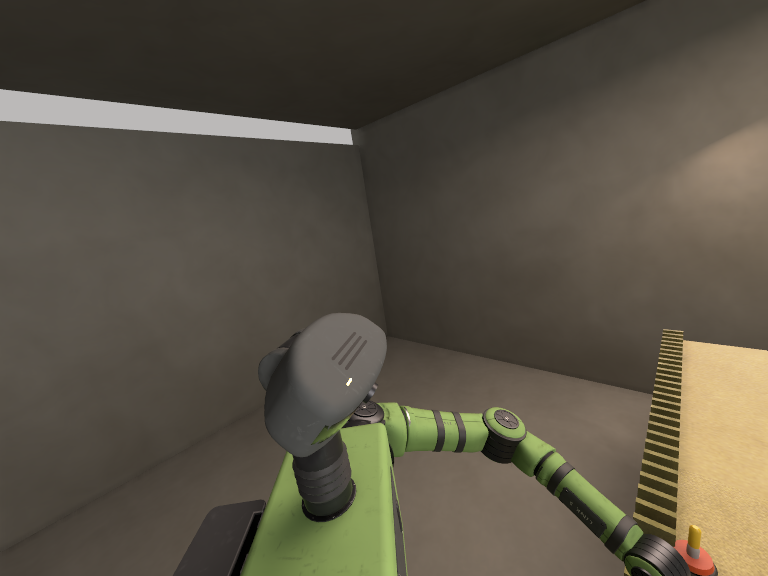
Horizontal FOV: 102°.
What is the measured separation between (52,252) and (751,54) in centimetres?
442.9

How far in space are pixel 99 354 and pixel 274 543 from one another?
9.013 ft

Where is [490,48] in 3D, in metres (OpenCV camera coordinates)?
(0.786, -1.768, 2.296)

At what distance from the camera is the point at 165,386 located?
2.574 metres

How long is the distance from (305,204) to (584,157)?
262.2cm

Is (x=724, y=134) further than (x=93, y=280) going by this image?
No

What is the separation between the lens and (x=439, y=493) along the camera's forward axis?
1.930m

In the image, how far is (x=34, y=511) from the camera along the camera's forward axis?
2.077m

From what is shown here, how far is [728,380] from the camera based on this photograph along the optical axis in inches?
52.49

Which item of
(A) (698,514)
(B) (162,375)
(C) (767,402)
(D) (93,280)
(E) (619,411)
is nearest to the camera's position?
(A) (698,514)

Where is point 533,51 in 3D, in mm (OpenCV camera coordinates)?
(1172, -1854, 2438)

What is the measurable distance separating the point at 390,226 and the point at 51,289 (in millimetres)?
3055

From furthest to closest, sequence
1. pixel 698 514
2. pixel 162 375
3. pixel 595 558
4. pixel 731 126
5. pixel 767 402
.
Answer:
pixel 162 375 → pixel 731 126 → pixel 595 558 → pixel 767 402 → pixel 698 514

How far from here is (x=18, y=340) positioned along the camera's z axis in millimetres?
1985

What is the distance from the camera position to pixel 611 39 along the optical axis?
6.969ft

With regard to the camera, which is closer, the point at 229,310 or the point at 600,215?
the point at 600,215

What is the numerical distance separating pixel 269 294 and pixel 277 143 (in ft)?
5.037

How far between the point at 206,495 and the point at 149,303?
1.494m

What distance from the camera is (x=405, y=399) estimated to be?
9.652 feet

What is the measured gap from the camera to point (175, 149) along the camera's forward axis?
8.312ft

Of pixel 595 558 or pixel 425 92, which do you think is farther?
pixel 425 92

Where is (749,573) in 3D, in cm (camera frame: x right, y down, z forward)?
(82.6, 64.5, 70.3)

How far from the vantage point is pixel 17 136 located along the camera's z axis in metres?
1.936
